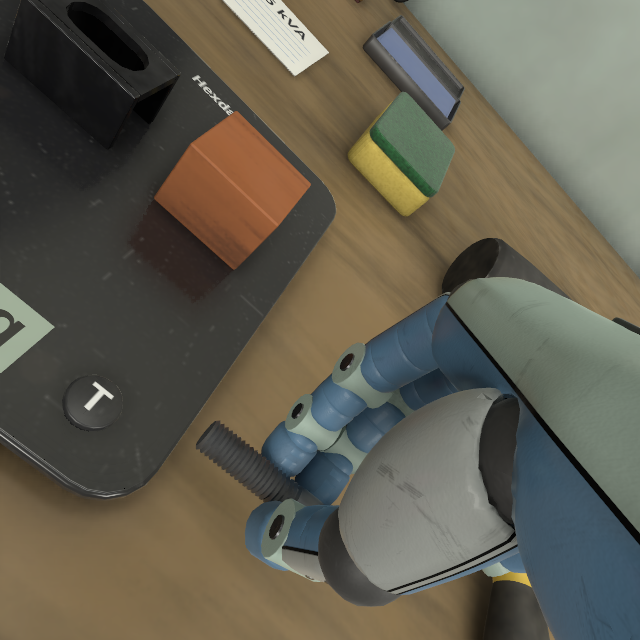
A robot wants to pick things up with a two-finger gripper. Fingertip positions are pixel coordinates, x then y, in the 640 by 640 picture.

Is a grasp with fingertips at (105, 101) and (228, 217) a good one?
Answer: No

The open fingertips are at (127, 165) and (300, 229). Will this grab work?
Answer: Yes

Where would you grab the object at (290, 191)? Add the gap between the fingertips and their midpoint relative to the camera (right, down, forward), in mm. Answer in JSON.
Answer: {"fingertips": [[164, 147], [279, 256]], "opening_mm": 68, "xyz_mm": [-43, -52, 235]}

